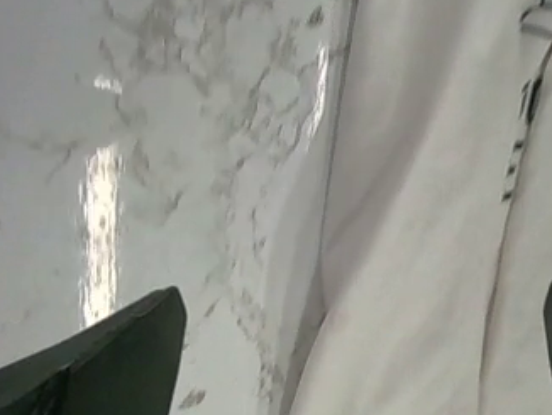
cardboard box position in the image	no cardboard box visible
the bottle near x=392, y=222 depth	not visible
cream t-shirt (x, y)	x=495, y=148
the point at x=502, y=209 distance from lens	32.4 cm
